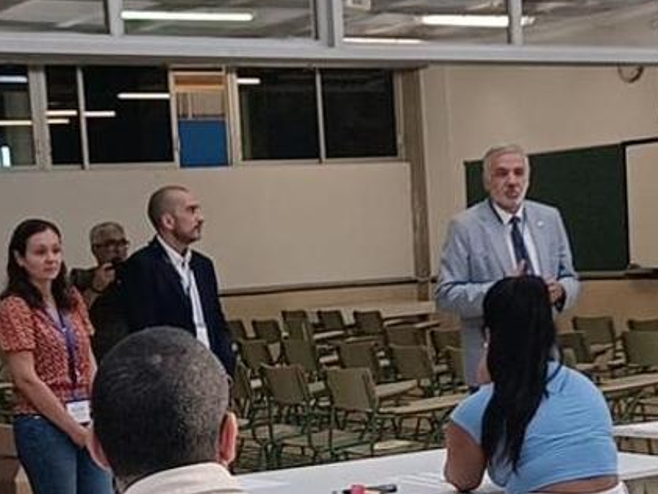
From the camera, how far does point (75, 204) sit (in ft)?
38.8

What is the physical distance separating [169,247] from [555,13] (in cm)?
283

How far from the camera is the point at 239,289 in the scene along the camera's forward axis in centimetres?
1245

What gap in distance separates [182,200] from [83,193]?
740cm

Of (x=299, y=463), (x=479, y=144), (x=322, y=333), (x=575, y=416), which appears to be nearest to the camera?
(x=575, y=416)

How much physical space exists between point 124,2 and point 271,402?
10.7 ft

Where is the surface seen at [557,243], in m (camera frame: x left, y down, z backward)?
(-0.87, -0.01, -4.94)

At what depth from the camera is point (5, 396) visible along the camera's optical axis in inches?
369

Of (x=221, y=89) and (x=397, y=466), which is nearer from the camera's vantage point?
(x=397, y=466)

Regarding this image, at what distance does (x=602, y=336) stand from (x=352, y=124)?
4931mm

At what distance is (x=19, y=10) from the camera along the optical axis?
203 inches

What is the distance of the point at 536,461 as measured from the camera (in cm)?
329

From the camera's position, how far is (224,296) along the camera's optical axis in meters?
12.4

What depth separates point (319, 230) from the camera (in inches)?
507

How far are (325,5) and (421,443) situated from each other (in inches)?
113

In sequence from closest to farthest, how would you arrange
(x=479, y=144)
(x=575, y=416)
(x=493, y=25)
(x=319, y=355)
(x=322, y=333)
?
(x=575, y=416), (x=493, y=25), (x=319, y=355), (x=322, y=333), (x=479, y=144)

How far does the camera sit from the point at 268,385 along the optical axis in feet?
25.2

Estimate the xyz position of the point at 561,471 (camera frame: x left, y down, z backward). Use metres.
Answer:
(-0.59, 0.57, -3.28)

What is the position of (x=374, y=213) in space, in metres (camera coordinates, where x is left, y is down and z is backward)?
(-0.46, -0.34, -13.16)

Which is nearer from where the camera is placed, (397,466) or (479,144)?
(397,466)

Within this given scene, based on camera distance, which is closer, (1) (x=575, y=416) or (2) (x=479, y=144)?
(1) (x=575, y=416)

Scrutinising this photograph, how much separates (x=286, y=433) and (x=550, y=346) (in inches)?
156

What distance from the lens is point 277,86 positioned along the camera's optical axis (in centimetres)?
1290
